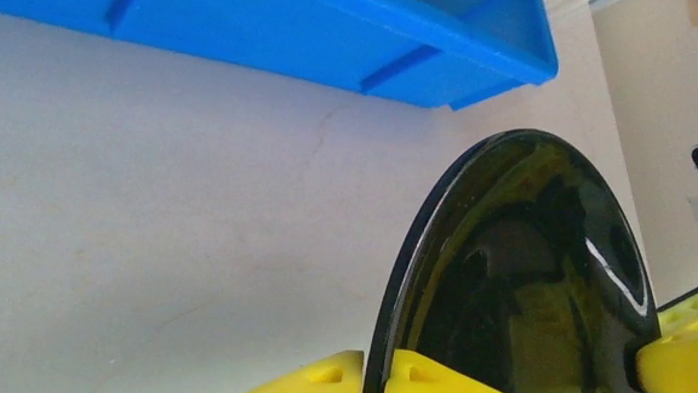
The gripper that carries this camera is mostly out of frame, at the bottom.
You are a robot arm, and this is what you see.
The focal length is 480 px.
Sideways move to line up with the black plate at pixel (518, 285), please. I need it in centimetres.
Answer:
4.7 right
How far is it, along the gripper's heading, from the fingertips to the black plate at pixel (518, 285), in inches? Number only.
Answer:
2.3
